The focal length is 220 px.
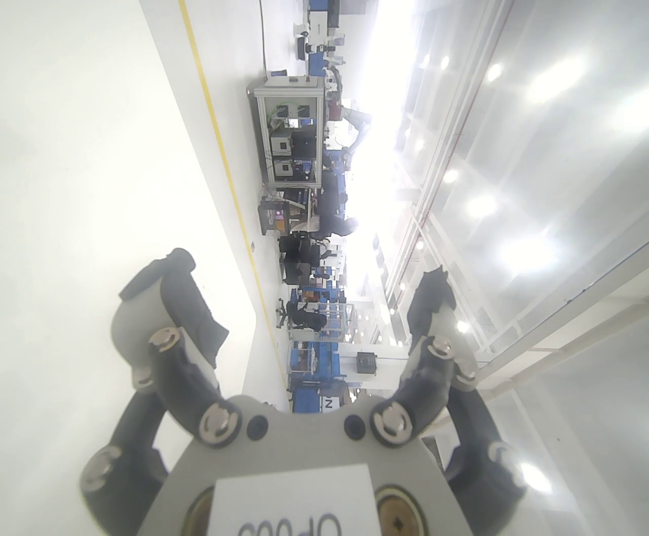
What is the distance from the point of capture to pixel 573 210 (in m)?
3.417

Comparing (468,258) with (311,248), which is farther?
(468,258)

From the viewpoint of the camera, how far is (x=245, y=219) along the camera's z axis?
2.646 m

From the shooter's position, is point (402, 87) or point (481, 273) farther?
point (402, 87)

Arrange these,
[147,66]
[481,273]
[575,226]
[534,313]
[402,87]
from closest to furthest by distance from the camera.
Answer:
[147,66]
[575,226]
[534,313]
[481,273]
[402,87]

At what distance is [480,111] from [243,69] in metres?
4.994

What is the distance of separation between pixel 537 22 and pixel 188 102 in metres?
5.732

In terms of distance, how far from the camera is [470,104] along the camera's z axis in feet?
16.072

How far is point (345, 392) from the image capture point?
6.300 meters

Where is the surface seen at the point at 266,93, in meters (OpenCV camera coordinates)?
(-0.534, -2.039, 2.672)

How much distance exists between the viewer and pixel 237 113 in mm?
2298

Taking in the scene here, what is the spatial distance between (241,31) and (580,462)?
7534 millimetres

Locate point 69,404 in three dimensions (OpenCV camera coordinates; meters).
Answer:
(-0.260, 0.148, 0.243)

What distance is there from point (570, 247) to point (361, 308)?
5169 mm

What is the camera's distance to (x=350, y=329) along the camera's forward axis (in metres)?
7.577

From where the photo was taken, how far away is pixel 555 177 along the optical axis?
358.0cm

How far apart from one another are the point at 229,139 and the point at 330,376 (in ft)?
19.822

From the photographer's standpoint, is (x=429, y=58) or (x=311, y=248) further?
(x=429, y=58)

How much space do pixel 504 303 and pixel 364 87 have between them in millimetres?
6044

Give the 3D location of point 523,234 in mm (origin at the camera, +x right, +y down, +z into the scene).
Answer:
(3897, -585, 4178)

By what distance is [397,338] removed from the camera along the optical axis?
7.471m

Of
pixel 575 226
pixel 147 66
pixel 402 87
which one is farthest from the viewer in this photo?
pixel 402 87

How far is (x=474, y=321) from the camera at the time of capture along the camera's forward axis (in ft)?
17.834
